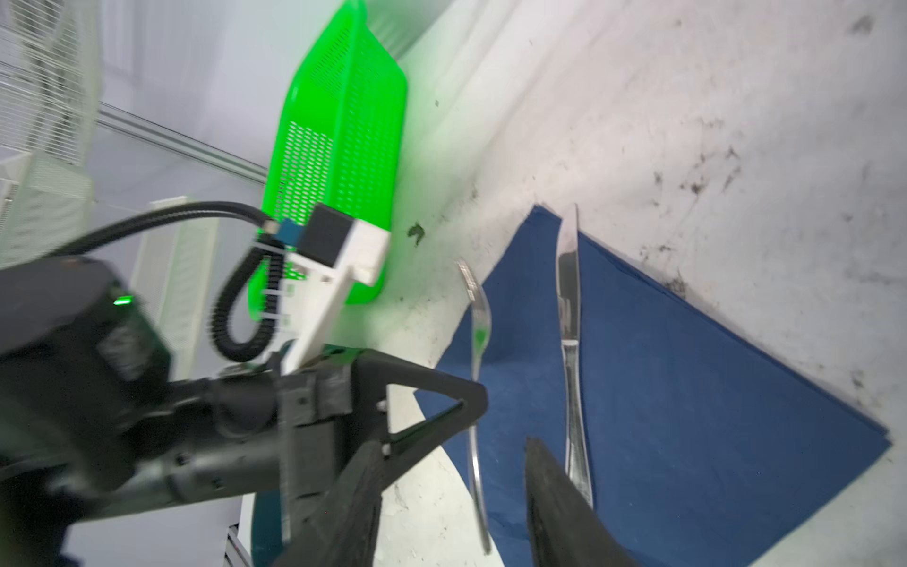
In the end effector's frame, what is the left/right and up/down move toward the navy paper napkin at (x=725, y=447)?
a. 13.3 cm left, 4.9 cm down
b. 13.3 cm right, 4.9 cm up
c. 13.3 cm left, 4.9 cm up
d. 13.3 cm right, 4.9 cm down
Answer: d
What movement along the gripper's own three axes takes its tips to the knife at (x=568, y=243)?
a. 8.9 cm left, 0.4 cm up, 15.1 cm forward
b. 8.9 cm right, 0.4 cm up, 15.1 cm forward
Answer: b
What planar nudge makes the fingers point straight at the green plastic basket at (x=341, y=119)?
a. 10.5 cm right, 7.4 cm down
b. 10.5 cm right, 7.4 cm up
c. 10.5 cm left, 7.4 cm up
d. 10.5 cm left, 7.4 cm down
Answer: c
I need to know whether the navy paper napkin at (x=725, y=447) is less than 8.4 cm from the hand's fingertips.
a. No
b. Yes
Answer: a
